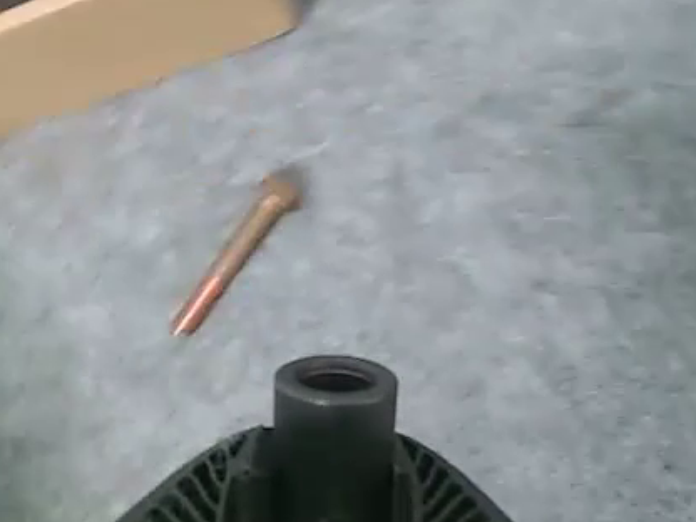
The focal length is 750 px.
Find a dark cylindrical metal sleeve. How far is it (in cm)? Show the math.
Position in the image: (335, 404)
Opposite edges: (273, 479), (390, 484)
Size in pixels = sqrt((390 - 273)**2 + (484 - 479)**2) = 117 px
True size ~ 1.9 cm
Depth = focal length * true size / size in pixels = 750 * 1.9 / 117 = 12.2 cm
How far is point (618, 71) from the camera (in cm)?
29.3
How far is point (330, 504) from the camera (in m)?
0.120
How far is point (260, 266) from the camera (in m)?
0.308
